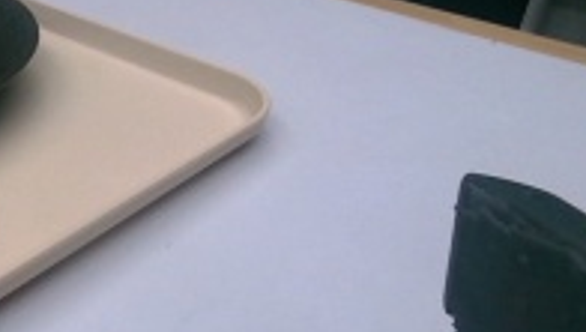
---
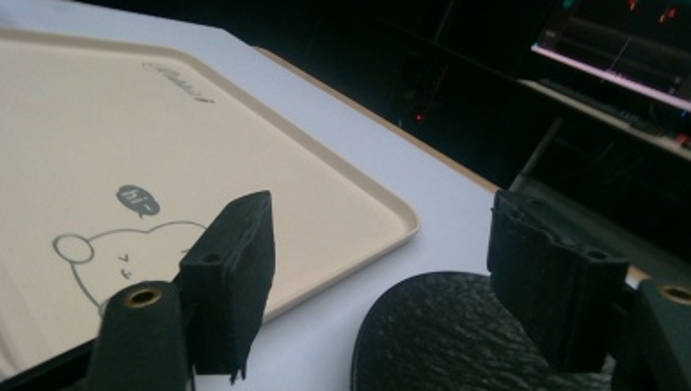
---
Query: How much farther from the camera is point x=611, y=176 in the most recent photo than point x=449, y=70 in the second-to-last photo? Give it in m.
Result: 1.136
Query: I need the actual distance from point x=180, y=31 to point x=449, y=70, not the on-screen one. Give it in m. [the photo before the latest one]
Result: 0.149
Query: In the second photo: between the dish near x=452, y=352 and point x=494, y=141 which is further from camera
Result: point x=494, y=141
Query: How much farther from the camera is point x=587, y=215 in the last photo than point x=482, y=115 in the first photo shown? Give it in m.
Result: 1.234
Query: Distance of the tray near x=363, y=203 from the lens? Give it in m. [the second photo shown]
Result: 0.320
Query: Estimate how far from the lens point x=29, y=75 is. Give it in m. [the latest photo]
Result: 0.307
